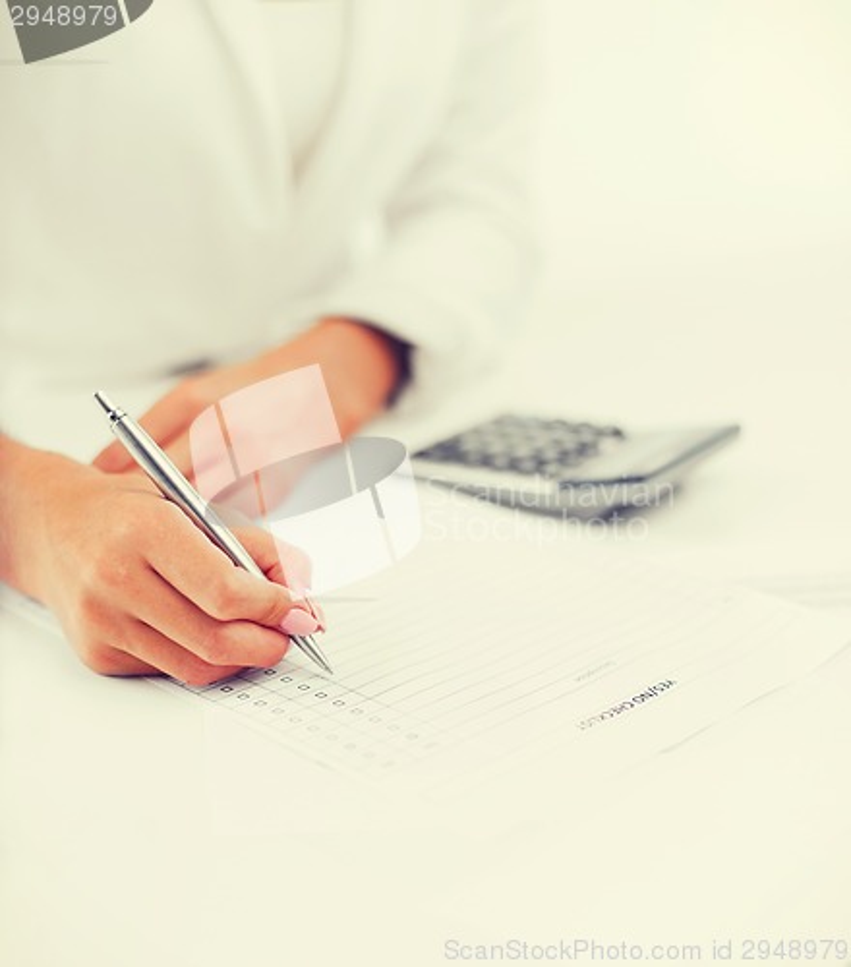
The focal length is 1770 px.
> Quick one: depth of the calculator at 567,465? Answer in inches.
29.4 in
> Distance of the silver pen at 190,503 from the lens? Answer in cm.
60.9 cm
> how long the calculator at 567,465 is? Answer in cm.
13.8 cm
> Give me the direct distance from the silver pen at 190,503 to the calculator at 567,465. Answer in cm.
19.8 cm
